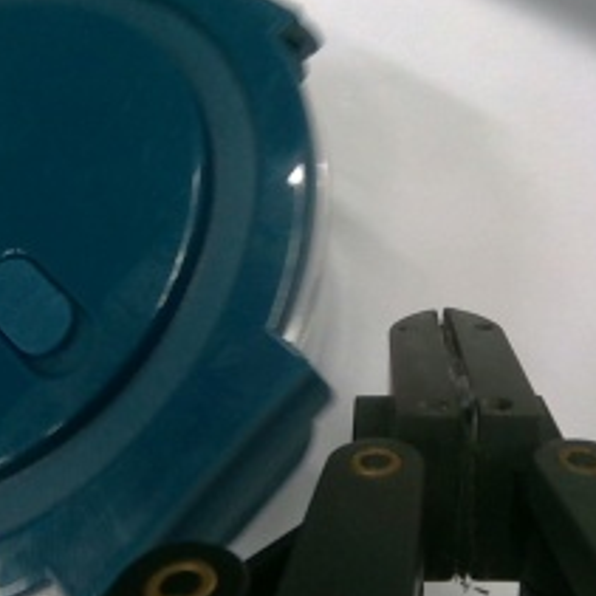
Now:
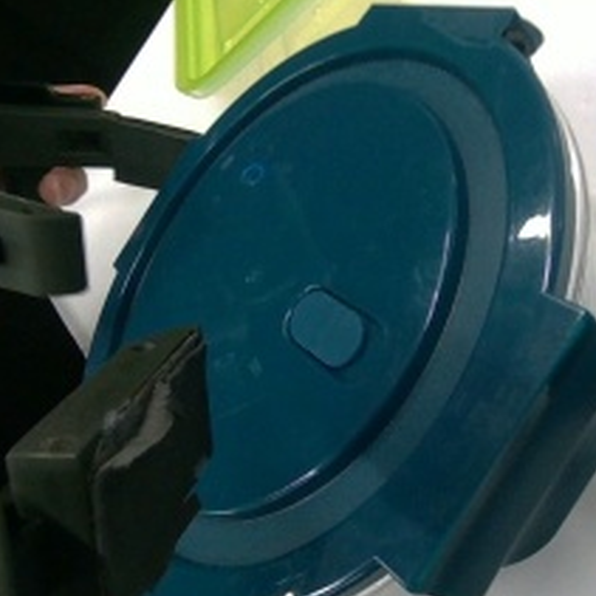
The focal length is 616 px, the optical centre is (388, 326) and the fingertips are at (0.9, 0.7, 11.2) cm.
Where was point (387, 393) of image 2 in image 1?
[89, 397]
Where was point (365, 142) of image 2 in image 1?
[104, 95]
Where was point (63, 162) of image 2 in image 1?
out of view
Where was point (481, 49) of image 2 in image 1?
[256, 39]
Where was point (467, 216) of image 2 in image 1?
[207, 220]
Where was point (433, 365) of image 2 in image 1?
[144, 374]
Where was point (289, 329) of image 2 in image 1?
out of view
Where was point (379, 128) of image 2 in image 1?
[124, 84]
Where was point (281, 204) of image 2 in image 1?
out of view
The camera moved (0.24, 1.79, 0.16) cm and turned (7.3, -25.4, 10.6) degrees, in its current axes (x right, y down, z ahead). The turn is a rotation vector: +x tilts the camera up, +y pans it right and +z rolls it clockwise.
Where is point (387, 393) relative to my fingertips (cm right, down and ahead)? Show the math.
Same point in image 1: (89, 397)
Lens distortion: small
Without the rotation = (89, 397) rotated by (-7.3, 25.4, -10.6) degrees = (401, 494)
Parallax in y = 494 - 393 = 101 px
Pixels from centre = 494 - 326 = 168 px
Depth = (focal length * move down - pixels from centre * move ahead) / parallax = (616 * 1.79 - 168 * 0.16) / 101 = (1102.64 - 26.88) / 101 = 1075.76 / 101 = 10.7 cm
Right of the camera = (x - centre x) * depth / focal length = (387 - 388) * 10.7 / 616 = 0.0 cm
Down from the camera = (y - centre y) * depth / focal length = (393 - 326) * 10.7 / 616 = 1.2 cm
From the fingertips = (right, down, depth) - fingertips = (0.0, 1.2, 10.7) - (0.9, 0.7, 11.2) = (-0.9, 0.5, -0.5) cm
Between the fingers? yes
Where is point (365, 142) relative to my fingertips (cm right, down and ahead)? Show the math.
Same point in image 1: (104, 95)
Lens distortion: small
Without the rotation = (104, 95) rotated by (-7.3, 25.4, -10.6) degrees = (373, 224)
Parallax in y = 224 - 142 = 82 px
Pixels from centre = 224 - 326 = -102 px
Depth = (focal length * move down - pixels from centre * move ahead) / parallax = (616 * 1.79 - (-102) * 0.16) / 82 = (1102.64 - (-16.32)) / 82 = 1118.96 / 82 = 13.6 cm
Right of the camera = (x - centre x) * depth / focal length = (365 - 388) * 13.6 / 616 = -0.5 cm
Down from the camera = (y - centre y) * depth / focal length = (142 - 326) * 13.6 / 616 = -4.1 cm
From the fingertips = (right, down, depth) - fingertips = (-0.5, -4.1, 13.6) - (0.9, 0.7, 11.2) = (-1.4, -4.8, 2.4) cm
Between the fingers? no
